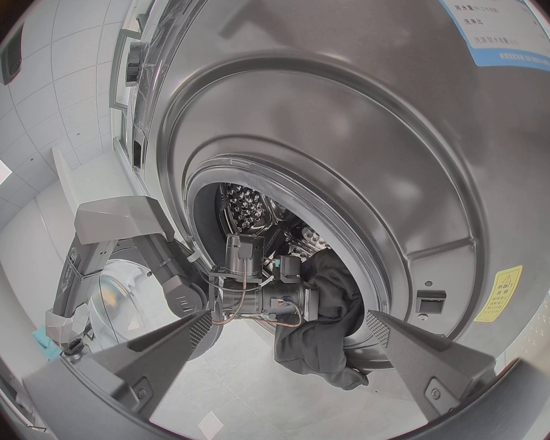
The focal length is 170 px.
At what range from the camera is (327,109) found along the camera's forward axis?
0.07 metres

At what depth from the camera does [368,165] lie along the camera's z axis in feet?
0.24

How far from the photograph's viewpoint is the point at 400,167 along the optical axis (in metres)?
0.06

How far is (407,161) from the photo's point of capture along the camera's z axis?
6.1 cm

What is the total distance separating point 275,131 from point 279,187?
38 mm

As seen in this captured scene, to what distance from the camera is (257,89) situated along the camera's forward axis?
84 mm

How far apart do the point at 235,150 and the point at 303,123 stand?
0.06m

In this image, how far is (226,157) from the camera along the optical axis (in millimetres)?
134

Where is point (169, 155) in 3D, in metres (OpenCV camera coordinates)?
(-0.142, -0.087, 0.197)

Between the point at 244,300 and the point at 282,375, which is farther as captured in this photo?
the point at 282,375

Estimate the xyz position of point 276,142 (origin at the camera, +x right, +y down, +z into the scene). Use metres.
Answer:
(0.001, -0.049, 0.101)

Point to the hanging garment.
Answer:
[317, 348]

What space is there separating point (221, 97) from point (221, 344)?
98.0 centimetres

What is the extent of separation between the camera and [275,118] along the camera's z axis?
90 millimetres

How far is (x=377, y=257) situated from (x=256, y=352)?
744 mm

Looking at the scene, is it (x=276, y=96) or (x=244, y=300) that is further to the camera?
(x=244, y=300)

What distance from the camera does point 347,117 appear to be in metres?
0.07
